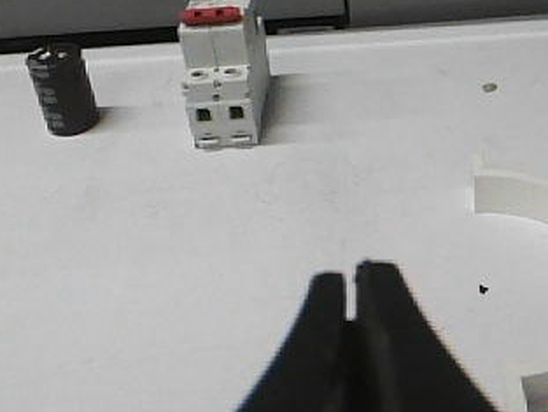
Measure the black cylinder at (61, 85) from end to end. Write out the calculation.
Physical size ≈ 5.4 cm
Edges: (49, 44), (77, 134)
Apparent size = √((77 - 49)² + (134 - 44)²) = 94 px
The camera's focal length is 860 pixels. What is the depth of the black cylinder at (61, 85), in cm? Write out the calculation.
Depth = focal length · physical size / apparent size = 860 · 5.4 / 94 = 49.4 cm
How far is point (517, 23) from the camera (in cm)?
56.9
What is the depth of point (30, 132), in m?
0.504
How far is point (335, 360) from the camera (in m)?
0.088
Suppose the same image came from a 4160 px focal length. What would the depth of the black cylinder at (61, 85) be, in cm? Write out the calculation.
Depth = focal length · physical size / apparent size = 4160 · 5.4 / 94 = 239.0 cm
